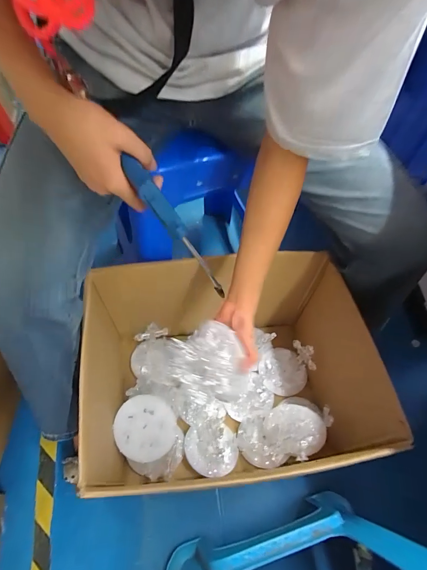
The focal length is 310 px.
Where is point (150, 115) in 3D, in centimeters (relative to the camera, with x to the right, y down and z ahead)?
(-9.3, -23.8, 49.4)

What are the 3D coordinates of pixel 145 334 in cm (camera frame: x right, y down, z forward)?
(-16.4, 12.5, 72.9)

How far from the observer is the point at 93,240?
18.81 inches

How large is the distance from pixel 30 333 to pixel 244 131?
44.5cm

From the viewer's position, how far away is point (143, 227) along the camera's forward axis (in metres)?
0.624

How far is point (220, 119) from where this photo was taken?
517 mm

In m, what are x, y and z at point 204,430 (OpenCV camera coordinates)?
(-0.021, 0.343, 0.676)

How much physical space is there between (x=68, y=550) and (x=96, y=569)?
0.071 meters

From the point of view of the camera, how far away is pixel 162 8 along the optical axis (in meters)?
0.384

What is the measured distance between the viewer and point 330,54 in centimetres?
26.2

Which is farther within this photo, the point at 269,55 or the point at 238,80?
the point at 238,80

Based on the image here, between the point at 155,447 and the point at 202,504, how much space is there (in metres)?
0.193

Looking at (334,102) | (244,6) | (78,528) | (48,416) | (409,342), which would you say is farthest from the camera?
(409,342)

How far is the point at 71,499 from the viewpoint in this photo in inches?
24.58

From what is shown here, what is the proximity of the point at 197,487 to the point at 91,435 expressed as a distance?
18.0cm

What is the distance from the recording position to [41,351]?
45.7 cm

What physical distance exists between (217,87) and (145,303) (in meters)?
0.420

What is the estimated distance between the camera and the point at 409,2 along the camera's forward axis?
223mm

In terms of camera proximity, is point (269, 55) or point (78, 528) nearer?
point (269, 55)

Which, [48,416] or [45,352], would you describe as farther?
[48,416]

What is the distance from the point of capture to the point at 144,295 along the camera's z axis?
68.3 centimetres

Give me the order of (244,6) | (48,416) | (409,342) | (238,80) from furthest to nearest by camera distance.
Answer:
(409,342), (48,416), (238,80), (244,6)

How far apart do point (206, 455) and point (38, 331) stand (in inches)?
17.56
